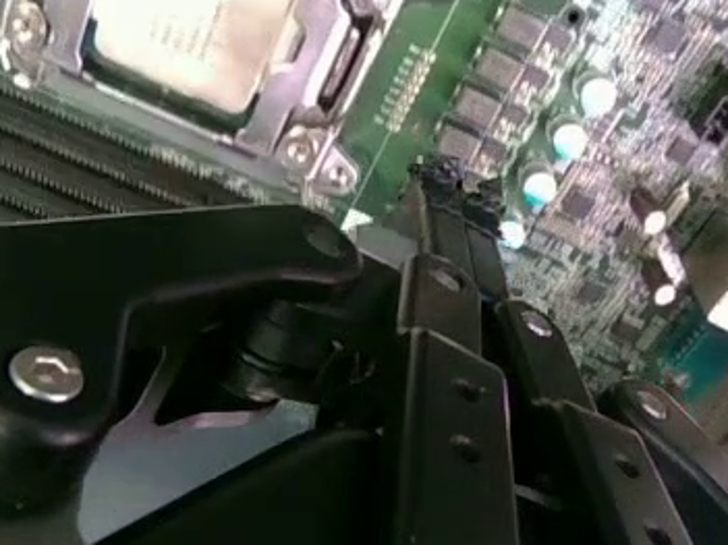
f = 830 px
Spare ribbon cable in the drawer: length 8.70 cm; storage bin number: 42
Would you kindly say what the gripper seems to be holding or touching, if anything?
Nothing clearly visible
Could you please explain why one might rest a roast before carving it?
Resting a roast helps it keep more of its juices when it is carved.
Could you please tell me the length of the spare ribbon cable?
The spare ribbon cable is 8.70 cm long.
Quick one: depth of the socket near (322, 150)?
20.4 centimeters.
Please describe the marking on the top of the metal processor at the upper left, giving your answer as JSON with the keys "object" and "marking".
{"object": "processor", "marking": "faint lines of text"}
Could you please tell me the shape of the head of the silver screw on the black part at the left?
Round
